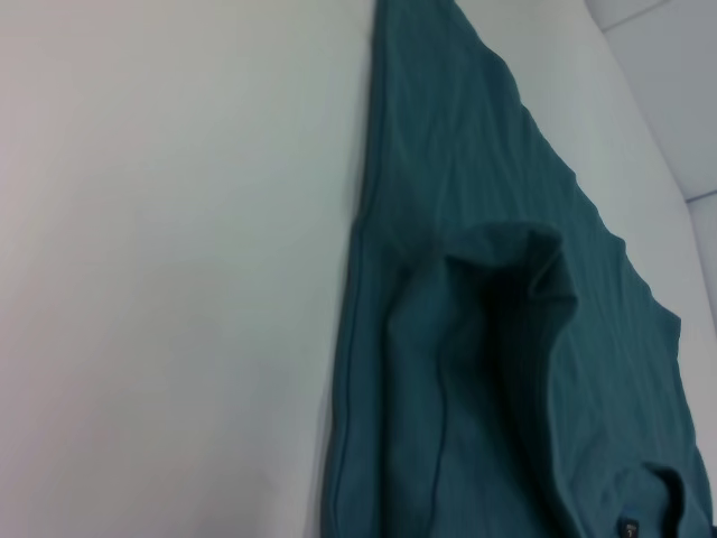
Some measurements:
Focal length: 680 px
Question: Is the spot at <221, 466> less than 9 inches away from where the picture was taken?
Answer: Yes.

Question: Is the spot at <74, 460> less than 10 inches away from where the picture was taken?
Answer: Yes.

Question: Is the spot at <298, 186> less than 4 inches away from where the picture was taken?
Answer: No.

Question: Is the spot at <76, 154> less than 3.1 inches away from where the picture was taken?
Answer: No.

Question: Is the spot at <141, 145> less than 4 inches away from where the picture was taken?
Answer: No.

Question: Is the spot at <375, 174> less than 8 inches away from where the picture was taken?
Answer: No.

